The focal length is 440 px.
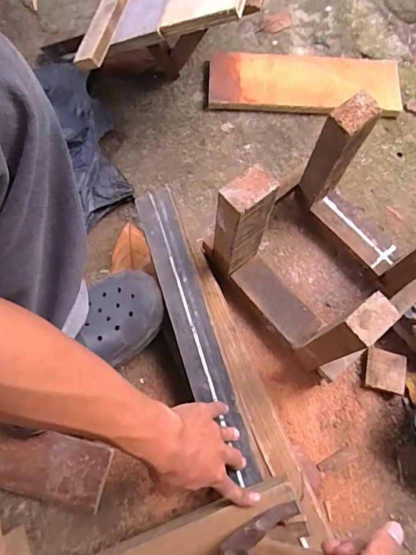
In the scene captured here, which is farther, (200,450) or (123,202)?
(123,202)

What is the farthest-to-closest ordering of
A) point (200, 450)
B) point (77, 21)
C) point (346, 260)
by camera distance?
1. point (77, 21)
2. point (346, 260)
3. point (200, 450)

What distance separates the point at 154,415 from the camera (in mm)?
383

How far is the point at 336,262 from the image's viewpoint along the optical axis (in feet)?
2.369

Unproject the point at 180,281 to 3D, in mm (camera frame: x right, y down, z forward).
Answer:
(-38, 6, 604)

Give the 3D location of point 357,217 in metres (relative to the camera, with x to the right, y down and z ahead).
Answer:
(0.241, -0.096, 0.700)

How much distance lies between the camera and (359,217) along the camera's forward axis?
0.700 meters

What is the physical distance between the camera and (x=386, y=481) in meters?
0.624

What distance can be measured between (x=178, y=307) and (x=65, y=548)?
35.8 cm

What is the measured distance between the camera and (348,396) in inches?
26.20

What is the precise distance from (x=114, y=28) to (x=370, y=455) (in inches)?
27.95

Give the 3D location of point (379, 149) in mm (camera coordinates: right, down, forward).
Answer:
(311, -231, 785)

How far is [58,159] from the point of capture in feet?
1.086

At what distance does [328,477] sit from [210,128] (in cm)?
60.3

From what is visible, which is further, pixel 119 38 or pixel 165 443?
pixel 119 38

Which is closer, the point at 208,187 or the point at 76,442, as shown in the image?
the point at 76,442

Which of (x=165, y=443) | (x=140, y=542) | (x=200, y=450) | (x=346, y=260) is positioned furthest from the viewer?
(x=346, y=260)

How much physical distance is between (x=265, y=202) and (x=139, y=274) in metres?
0.218

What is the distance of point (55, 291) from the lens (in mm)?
434

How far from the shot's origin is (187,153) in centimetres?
77.3

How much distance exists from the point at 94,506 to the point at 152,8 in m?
0.690

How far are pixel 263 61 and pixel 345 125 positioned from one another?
0.372m

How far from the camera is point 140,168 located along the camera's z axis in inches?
29.92
